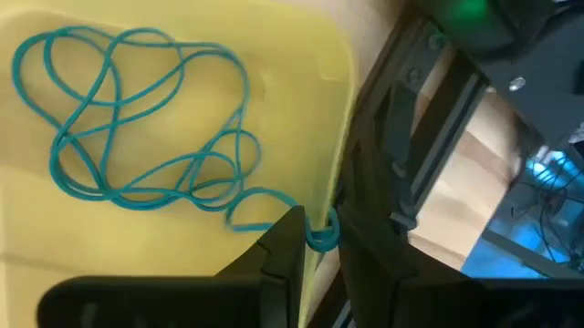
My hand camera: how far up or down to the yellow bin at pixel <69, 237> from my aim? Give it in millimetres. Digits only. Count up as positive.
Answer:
-25
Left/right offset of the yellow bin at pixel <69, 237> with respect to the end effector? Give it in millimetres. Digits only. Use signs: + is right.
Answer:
-117
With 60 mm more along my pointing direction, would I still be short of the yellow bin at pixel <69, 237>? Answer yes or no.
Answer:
No
